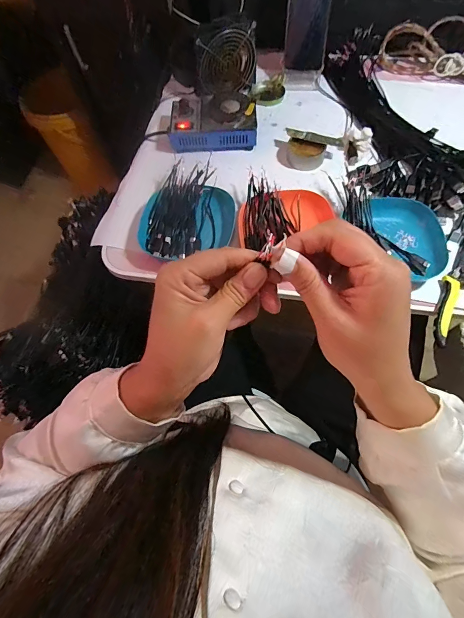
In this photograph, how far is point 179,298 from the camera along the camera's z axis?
238mm

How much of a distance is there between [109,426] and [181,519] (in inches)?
3.53

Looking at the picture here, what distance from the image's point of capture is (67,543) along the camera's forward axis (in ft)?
0.719

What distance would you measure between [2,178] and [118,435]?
4.335 feet

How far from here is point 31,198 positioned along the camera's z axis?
51.30 inches

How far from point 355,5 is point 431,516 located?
0.826 metres

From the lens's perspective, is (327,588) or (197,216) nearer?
(327,588)

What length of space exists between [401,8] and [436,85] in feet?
0.509

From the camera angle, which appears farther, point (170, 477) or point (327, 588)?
point (170, 477)

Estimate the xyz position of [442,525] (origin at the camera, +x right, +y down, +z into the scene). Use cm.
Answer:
(16.6, 17.0, 27.4)

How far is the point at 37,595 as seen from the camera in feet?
0.634

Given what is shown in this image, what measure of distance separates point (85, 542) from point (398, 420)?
219 millimetres

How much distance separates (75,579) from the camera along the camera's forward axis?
0.199 m

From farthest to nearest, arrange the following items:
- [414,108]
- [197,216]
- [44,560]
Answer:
[414,108]
[197,216]
[44,560]

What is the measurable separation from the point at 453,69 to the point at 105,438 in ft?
2.752

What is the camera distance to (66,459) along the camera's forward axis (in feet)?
0.926

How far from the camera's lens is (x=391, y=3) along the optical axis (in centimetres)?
62.4

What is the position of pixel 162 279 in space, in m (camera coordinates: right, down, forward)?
(-0.049, -0.022, 0.245)

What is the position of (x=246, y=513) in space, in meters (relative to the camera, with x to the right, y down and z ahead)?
(0.011, 0.150, 0.257)

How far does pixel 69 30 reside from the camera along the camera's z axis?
2.518ft

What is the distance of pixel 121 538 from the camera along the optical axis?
0.217 metres

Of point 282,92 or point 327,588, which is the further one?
point 282,92

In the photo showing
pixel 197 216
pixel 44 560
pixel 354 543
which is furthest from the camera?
pixel 197 216
